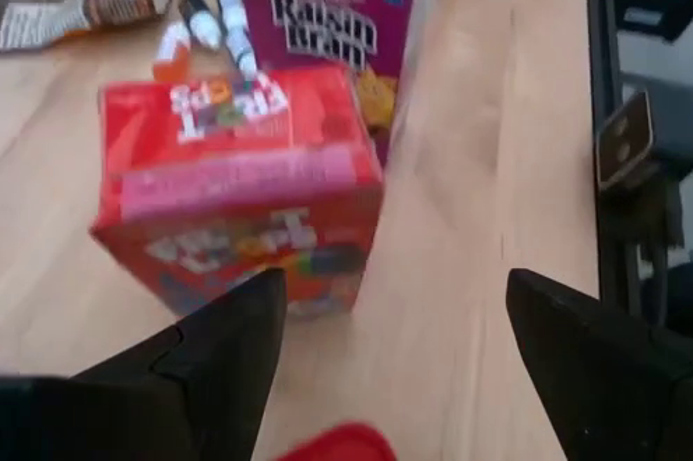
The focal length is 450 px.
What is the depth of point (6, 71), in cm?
28.3
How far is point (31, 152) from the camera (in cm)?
25.4
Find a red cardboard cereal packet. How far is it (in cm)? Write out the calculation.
Pixel: (241, 186)
Opposite edges: (101, 190), (382, 190)
Size in the image = 382 - 101 = 281 px
Physical size ≈ 6.6 cm
Depth = focal length * physical size / size in the image = 450 * 6.6 / 281 = 10.6 cm
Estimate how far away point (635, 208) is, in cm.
23.4
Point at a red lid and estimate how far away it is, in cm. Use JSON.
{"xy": [347, 435], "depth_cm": 19.2}
